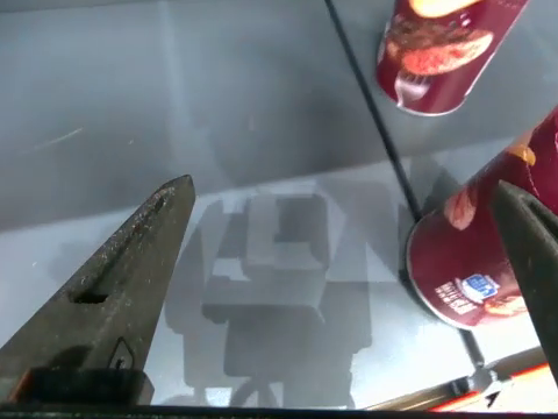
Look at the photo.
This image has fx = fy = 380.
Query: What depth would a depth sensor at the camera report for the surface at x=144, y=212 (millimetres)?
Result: 106
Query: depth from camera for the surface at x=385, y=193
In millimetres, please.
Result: 223
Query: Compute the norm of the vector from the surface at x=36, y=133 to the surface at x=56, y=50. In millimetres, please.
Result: 59
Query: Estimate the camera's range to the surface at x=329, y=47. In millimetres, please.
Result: 262
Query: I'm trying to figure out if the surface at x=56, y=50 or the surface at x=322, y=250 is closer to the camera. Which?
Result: surface at x=322, y=250
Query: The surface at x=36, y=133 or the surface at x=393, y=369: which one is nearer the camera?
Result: surface at x=393, y=369
